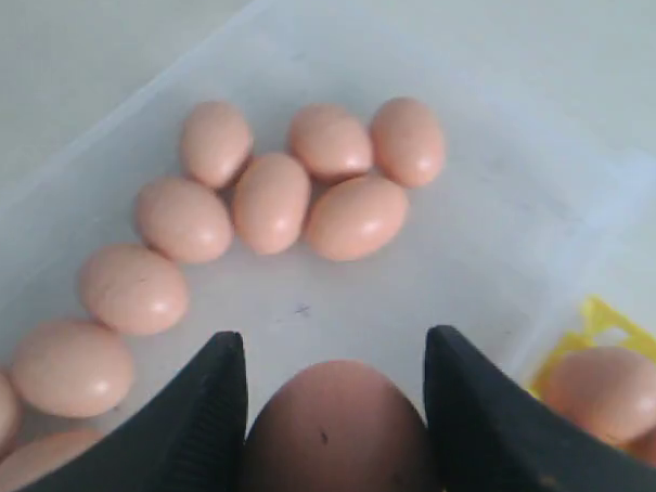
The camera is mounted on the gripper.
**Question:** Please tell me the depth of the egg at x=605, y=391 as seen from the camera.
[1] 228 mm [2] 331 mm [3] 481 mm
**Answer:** 1

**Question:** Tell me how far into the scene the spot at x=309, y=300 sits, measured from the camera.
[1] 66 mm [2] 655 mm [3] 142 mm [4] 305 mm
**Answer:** 4

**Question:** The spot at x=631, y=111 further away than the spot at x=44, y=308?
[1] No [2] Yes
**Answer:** 2

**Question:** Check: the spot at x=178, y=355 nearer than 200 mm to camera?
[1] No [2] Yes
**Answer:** 1

